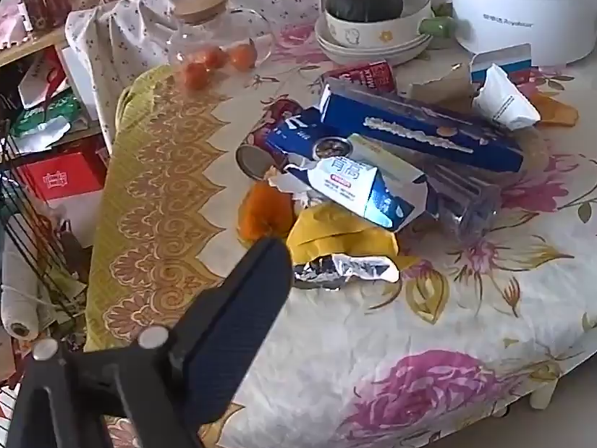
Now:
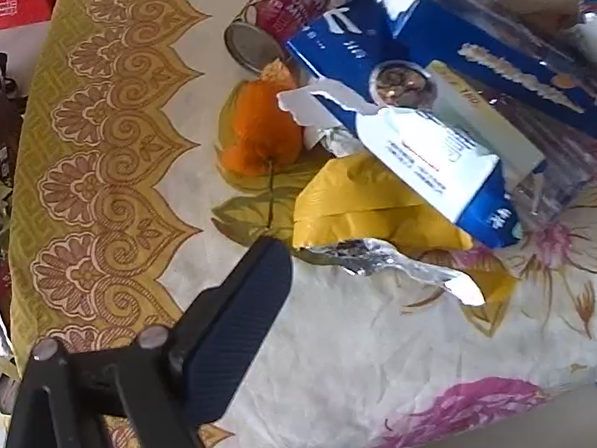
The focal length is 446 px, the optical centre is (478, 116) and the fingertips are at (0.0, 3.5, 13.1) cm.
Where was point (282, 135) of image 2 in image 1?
[278, 209]
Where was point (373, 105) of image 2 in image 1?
[314, 162]
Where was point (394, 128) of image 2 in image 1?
[325, 170]
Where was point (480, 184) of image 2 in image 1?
[370, 186]
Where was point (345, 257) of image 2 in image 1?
[323, 278]
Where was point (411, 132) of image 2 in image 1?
[333, 169]
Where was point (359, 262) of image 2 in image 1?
[333, 282]
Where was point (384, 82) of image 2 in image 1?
[321, 148]
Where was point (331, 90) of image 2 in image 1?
[292, 161]
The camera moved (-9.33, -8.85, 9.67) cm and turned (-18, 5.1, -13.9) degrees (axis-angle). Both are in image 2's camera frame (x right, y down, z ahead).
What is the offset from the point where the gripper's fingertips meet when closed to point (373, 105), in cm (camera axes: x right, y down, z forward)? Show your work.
In image 1: (314, 162)
Lens distortion: small
With the camera's turn undone = (314, 162) rotated by (18, -5.1, 13.9) degrees = (272, -29)
Disparity in y = -29 - 105 = -134 px
Pixels from centre = -29 - 116 = -145 px
Depth = (focal length × move down - pixels from centre × move ahead) / disparity = (446 × (-8.85) - (-145) × 9.67) / (-134) = (-3947.1 - (-1402.15)) / (-134) = -2544.95 / (-134) = 19.0 cm
Right of the camera = (x - centre x) × depth / focal length = (373 - 478) × 19.0 / 446 = -4.5 cm
Down from the camera = (y - centre y) × depth / focal length = (105 - 116) × 19.0 / 446 = -0.5 cm
From the fingertips = (right, down, depth) - fingertips = (-4.5, -0.5, 19.0) - (0.0, 3.5, 13.1) = (-4.5, -4.0, 5.9) cm
Between the fingers? no
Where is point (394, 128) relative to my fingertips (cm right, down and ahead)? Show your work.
In image 1: (325, 170)
Lens distortion: small
With the camera's turn undone = (325, 170) rotated by (18, -5.1, 13.9) degrees = (283, -17)
Disparity in y = -17 - 128 = -145 px
Pixels from centre = -17 - 116 = -133 px
Depth = (focal length × move down - pixels from centre × move ahead) / disparity = (446 × (-8.85) - (-133) × 9.67) / (-145) = (-3947.1 - (-1286.11)) / (-145) = -2660.99 / (-145) = 18.4 cm
Right of the camera = (x - centre x) × depth / focal length = (394 - 478) × 18.4 / 446 = -3.5 cm
Down from the camera = (y - centre y) × depth / focal length = (128 - 116) × 18.4 / 446 = 0.5 cm
From the fingertips = (right, down, depth) - fingertips = (-3.5, 0.5, 18.4) - (0.0, 3.5, 13.1) = (-3.5, -3.0, 5.3) cm
Between the fingers? no
